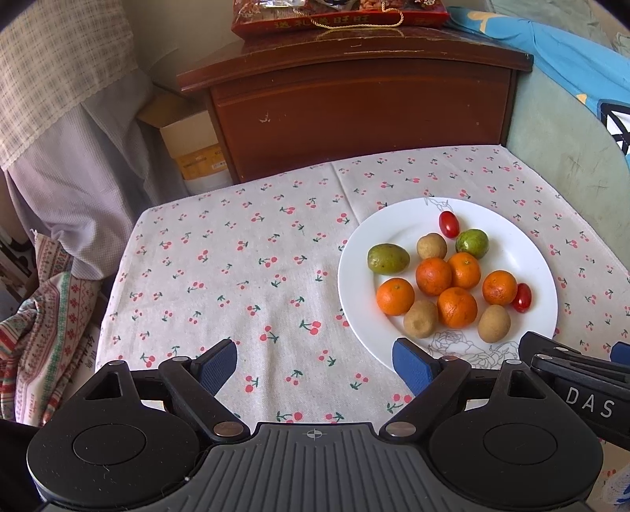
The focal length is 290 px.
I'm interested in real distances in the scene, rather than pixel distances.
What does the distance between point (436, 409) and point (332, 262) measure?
0.211 m

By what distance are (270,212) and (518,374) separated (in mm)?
303

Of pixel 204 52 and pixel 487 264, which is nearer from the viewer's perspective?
pixel 487 264

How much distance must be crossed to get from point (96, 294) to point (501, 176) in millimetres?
687

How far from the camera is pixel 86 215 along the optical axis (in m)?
0.409

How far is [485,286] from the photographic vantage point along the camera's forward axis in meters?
0.213

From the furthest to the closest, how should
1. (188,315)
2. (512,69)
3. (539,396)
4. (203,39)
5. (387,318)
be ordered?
(203,39)
(512,69)
(188,315)
(387,318)
(539,396)

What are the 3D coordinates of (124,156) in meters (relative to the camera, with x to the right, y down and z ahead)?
(-0.338, -0.206, 0.411)

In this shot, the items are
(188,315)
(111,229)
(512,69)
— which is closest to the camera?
(188,315)

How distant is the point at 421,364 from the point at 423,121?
0.377 meters

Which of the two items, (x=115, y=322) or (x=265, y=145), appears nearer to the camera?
(x=115, y=322)

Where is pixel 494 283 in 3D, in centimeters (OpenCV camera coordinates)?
(14.3, 0.9, 20.6)

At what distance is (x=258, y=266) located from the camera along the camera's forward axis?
0.939 feet

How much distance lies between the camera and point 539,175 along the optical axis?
0.312m

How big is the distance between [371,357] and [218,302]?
5.83 inches

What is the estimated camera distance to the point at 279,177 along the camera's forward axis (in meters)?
0.374

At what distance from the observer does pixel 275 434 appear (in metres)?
0.059

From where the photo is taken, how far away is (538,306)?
0.201 m

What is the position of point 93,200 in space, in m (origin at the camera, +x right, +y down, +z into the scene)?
(-0.411, -0.134, 0.418)

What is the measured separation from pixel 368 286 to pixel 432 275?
54mm

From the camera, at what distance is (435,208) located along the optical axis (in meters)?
0.287

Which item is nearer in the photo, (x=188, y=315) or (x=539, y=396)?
(x=539, y=396)

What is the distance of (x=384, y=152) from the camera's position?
399 mm
